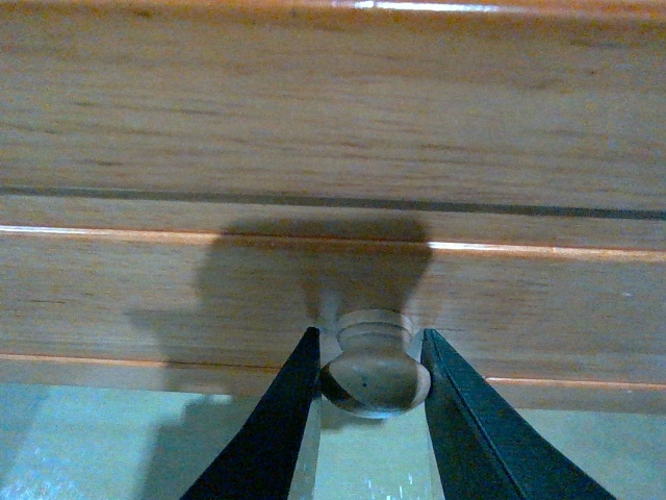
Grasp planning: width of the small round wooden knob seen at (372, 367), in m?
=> ~0.020 m
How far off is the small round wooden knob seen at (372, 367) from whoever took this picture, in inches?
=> ~3.3 in
